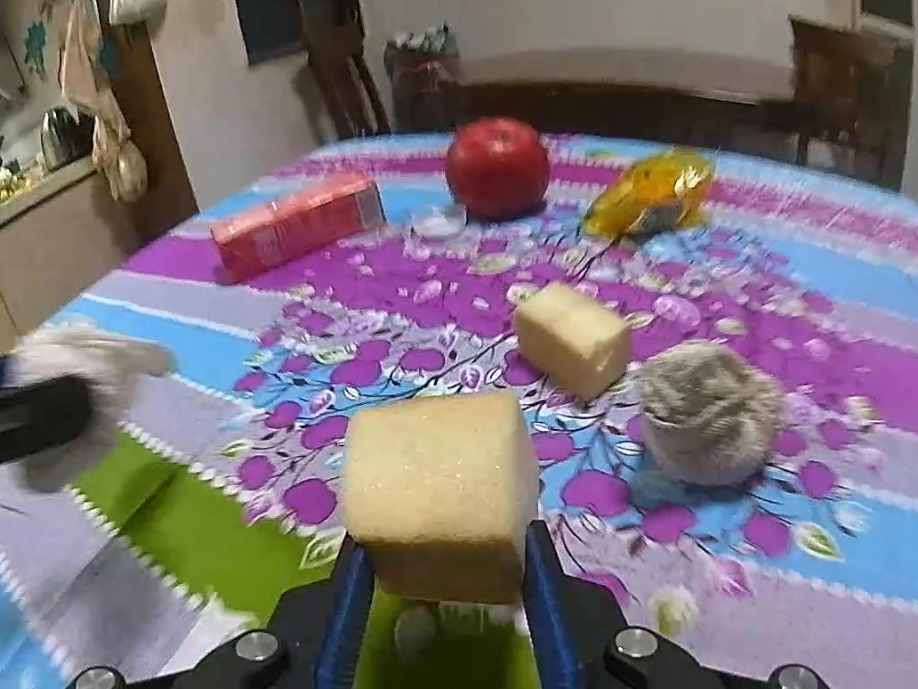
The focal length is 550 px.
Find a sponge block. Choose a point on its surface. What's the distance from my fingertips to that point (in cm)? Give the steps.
Where the fingertips would meet: at (456, 563), depth ≈ 12.9 cm
Sponge block: at (441, 475), depth ≈ 10.4 cm
Forward = object depth - fingertip depth = 10.4 - 12.9 = -2.5 cm
Right of the fingertips ≈ -0.3 cm
Down from the fingertips ≈ -2.4 cm
Straight-line distance = √(forward² + right² + down²) = √((-2.5)² + (-0.3)² + (-2.4)²) = 3.5 cm
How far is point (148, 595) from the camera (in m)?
0.18
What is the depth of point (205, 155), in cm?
134.9
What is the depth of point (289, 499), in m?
0.21
